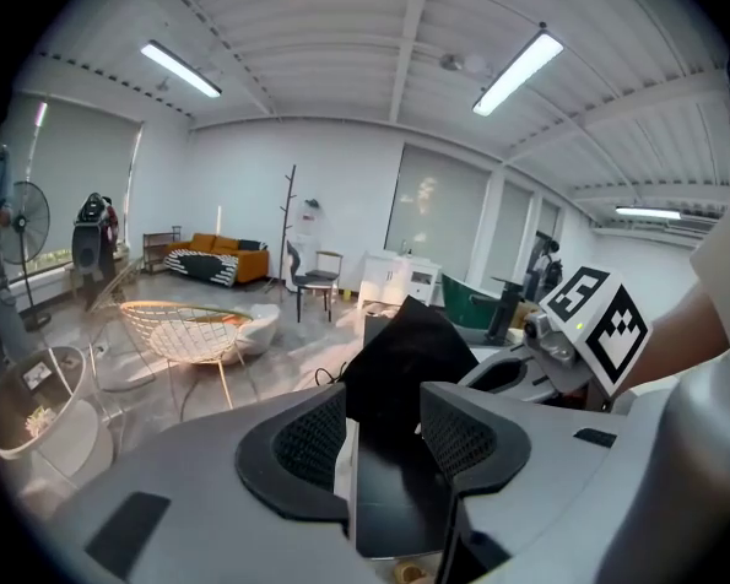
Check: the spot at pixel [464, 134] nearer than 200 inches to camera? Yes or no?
yes

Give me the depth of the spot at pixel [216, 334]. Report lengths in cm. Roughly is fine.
74 centimeters

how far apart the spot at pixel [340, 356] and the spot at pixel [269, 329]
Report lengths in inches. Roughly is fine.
24 inches

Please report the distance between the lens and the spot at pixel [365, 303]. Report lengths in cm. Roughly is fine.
273 centimeters

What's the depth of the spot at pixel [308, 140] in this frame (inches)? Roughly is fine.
95 inches

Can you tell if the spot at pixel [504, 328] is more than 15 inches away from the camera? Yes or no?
yes

